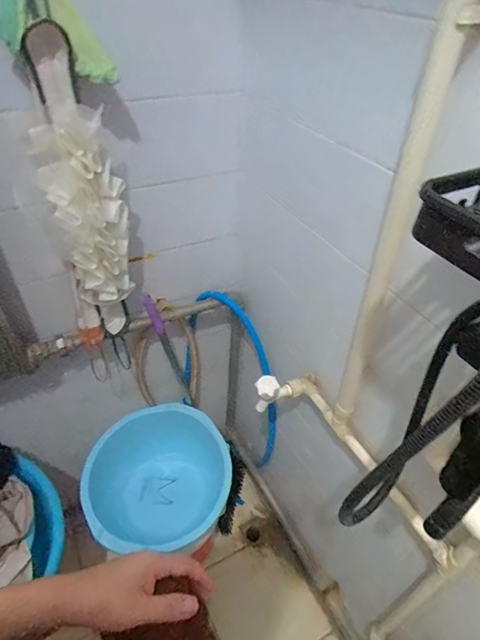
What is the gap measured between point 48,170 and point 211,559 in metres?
1.155

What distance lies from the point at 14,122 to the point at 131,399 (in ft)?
2.355

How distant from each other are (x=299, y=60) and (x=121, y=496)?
3.721 feet

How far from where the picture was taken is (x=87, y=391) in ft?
3.328

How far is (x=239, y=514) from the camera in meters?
1.334

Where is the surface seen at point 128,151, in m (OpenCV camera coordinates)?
(-0.200, -0.302, 0.726)

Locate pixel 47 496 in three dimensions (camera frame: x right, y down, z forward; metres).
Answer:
(-0.468, 0.431, 0.989)

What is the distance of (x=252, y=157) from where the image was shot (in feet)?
3.062

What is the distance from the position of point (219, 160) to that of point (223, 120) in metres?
0.083

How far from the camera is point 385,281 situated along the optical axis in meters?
0.552

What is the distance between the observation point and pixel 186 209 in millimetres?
907

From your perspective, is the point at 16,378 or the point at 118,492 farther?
the point at 118,492

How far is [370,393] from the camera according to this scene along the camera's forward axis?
0.662 meters

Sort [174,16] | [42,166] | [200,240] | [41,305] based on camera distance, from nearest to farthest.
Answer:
[42,166] → [174,16] → [41,305] → [200,240]

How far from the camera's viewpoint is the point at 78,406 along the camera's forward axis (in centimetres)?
105.2

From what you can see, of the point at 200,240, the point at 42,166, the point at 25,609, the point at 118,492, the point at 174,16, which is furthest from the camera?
the point at 118,492

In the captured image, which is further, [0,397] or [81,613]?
[0,397]

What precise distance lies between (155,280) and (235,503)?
0.842 metres

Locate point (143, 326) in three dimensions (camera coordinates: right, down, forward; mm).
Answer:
(-217, 16, 906)

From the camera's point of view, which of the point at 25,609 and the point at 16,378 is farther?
the point at 16,378

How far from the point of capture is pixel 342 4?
34.30 inches

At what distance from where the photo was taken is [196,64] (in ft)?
2.518

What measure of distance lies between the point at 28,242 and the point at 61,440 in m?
0.645
